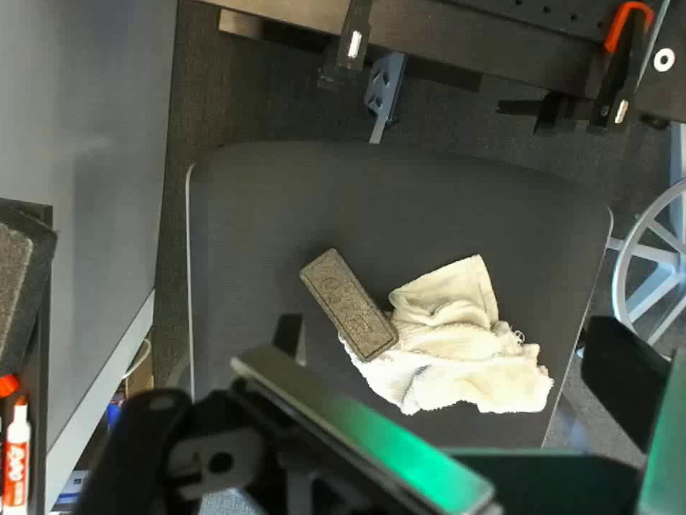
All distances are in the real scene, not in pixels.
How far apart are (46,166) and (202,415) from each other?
57.9 cm

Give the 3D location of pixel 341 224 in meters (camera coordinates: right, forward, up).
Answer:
(-0.001, 0.586, 0.036)

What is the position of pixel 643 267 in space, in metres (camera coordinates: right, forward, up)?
(0.811, 1.409, -0.026)

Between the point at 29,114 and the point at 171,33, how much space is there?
28.50 inches

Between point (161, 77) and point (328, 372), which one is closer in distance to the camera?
point (328, 372)

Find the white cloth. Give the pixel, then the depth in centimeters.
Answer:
[459, 357], 62.3 centimeters

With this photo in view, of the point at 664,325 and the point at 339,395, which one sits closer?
the point at 339,395

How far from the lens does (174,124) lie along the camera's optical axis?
1211mm

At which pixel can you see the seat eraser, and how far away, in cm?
[351, 304], 59.1 cm

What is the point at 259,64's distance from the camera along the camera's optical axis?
1.186 m

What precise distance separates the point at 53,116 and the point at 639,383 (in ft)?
2.082

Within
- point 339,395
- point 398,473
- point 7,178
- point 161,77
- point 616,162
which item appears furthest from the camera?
point 616,162

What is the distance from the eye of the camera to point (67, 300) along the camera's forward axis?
2.372 feet

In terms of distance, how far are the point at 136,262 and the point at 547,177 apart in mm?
860

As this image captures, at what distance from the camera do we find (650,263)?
1.398 metres

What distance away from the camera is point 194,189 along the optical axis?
1.886 ft

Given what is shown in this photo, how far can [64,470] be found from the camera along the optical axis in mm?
801

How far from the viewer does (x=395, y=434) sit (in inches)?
3.54

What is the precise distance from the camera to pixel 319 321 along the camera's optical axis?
0.616 metres
